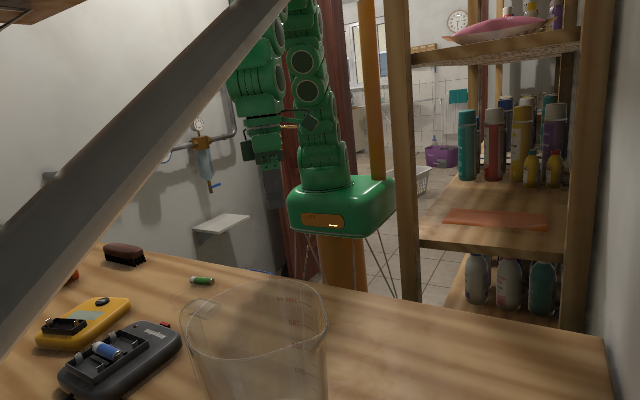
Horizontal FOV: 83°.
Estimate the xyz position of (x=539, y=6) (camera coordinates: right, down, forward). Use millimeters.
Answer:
(1182, -1042, 1968)

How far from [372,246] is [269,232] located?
81.7 centimetres

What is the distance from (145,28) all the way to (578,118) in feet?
5.731

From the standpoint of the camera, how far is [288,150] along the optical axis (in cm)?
213.1

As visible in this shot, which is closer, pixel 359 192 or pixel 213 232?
pixel 359 192

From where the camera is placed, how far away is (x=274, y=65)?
2.017 feet

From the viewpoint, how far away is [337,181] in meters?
1.161

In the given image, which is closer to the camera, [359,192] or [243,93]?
[243,93]

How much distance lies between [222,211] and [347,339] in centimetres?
172.5

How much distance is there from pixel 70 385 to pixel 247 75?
0.499 m

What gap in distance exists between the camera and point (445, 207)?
0.917 meters

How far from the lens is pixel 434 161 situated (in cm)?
497.1

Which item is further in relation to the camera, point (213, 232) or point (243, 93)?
point (213, 232)

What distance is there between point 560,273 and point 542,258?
72.1 cm

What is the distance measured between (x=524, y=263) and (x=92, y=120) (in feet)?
5.742

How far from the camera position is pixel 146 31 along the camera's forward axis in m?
1.659

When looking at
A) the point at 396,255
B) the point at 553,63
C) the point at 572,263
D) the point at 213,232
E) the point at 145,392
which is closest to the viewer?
the point at 145,392

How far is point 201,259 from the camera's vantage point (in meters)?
1.992

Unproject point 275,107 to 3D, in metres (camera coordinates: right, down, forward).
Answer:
(-0.077, -0.160, 0.631)

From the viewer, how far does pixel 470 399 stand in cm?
38.1

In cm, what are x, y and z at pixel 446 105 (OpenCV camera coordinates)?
(194.9, -145.6, 563.3)

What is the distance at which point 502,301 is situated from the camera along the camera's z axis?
1.060 m

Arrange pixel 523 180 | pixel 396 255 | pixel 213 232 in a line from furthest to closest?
pixel 396 255
pixel 213 232
pixel 523 180
